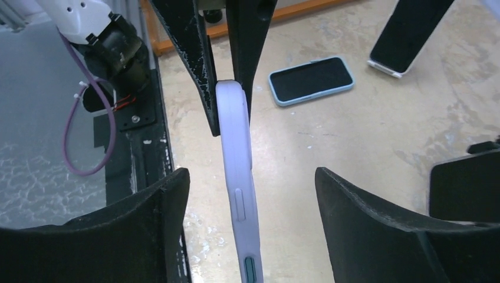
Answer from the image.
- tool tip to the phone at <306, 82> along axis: 30.9 cm
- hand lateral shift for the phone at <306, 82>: right: 9.8 cm
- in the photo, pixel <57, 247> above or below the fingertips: below
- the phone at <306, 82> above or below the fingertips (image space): above
